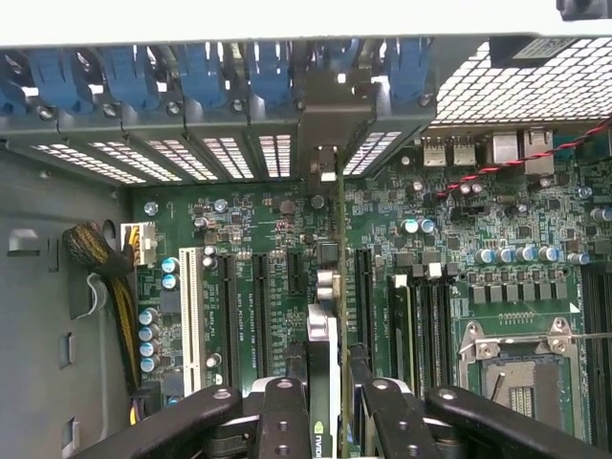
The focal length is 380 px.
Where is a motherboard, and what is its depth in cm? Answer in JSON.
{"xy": [474, 286], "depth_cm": 23.1}
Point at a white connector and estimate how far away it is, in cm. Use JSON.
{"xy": [145, 248], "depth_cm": 20.6}
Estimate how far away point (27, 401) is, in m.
0.14
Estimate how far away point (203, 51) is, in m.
0.10
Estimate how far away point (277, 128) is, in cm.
12.8
